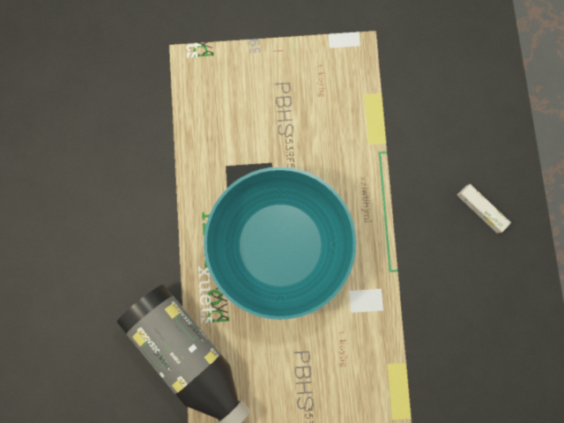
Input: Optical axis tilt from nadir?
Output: 6°
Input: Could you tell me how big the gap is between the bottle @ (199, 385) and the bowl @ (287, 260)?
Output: 4.6 cm
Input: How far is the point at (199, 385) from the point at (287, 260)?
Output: 15.0 cm
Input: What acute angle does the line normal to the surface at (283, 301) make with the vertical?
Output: 58°
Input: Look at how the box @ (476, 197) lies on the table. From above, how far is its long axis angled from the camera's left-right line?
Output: 45°
